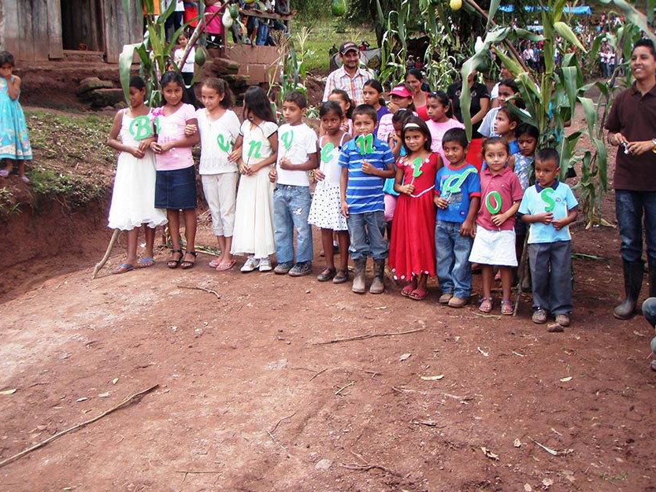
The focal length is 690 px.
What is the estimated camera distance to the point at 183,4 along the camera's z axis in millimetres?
11385

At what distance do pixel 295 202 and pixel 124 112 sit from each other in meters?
1.73

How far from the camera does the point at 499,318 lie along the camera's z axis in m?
4.62

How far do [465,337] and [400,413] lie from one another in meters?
0.98

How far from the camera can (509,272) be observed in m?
4.72

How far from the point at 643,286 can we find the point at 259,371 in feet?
10.1

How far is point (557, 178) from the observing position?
4.54m

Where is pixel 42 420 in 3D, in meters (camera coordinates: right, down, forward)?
(-1.54, 0.94, 3.75)

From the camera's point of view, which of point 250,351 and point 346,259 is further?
point 346,259

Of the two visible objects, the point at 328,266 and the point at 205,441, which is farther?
the point at 328,266

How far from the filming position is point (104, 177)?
26.9 feet

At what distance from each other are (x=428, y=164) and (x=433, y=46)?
3051 millimetres

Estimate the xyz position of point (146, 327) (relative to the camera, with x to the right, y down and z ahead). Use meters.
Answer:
(-1.25, 0.57, 4.80)

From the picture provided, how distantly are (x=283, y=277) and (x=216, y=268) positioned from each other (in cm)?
65

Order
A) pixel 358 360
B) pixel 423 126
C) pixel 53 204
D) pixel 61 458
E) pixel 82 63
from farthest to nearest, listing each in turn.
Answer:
1. pixel 82 63
2. pixel 53 204
3. pixel 423 126
4. pixel 358 360
5. pixel 61 458

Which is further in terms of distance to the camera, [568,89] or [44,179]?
[44,179]

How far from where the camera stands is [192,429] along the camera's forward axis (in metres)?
3.49

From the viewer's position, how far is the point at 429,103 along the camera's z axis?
5.35 metres

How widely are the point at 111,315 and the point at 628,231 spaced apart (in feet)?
12.0

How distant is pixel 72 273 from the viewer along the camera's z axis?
6671 millimetres

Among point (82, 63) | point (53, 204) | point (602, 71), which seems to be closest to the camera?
point (53, 204)

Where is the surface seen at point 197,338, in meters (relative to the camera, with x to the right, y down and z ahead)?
(-0.86, 0.61, 4.57)

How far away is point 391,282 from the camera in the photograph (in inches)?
215
